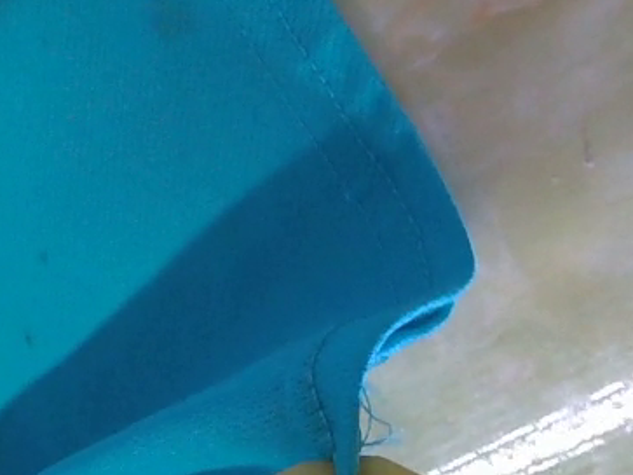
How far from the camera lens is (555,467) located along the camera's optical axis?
0.14m

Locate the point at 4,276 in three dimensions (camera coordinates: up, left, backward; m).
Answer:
(-0.009, 0.075, -0.163)

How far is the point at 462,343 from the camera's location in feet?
0.44

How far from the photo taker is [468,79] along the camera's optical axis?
0.12 metres

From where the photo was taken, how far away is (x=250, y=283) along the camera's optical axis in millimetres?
143

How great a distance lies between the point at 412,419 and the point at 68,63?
104 millimetres

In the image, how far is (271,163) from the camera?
0.14 meters

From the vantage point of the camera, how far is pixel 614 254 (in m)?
0.12

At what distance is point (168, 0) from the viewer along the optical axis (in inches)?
5.20

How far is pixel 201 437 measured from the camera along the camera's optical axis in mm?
136

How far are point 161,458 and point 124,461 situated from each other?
11mm

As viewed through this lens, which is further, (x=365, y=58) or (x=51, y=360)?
(x=51, y=360)

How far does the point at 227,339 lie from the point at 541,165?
2.92 inches

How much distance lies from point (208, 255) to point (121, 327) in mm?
30

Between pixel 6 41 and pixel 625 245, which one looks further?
pixel 6 41

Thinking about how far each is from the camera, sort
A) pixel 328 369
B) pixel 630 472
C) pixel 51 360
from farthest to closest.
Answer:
pixel 51 360
pixel 630 472
pixel 328 369

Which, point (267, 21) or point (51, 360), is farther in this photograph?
point (51, 360)

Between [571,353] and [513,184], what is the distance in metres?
0.04

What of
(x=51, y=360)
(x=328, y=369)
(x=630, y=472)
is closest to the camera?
(x=328, y=369)

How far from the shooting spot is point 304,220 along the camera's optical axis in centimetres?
13.7

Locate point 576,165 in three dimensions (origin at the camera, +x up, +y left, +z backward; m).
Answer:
(0.013, -0.046, -0.118)

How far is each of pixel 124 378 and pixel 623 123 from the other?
0.391ft

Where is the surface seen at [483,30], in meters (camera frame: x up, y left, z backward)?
(0.036, -0.029, -0.117)
